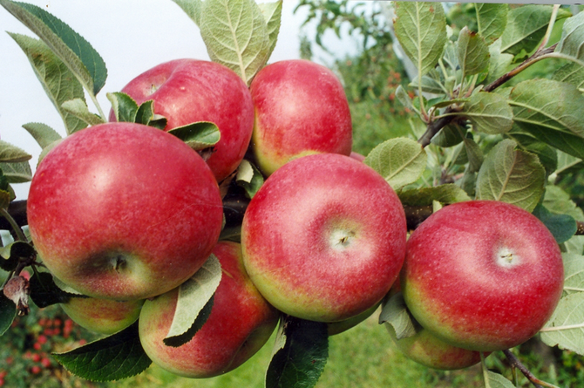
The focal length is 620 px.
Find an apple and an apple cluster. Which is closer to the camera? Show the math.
Apple: pixel (123, 212), depth ~ 23.2 cm
Apple cluster: pixel (284, 238), depth ~ 26.1 cm
Depths: 23.2 < 26.1
Closer: apple
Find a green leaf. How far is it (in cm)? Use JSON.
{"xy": [53, 78], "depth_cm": 29.2}
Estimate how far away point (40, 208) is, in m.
0.23
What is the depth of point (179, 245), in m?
0.24
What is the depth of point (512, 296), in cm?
27.5
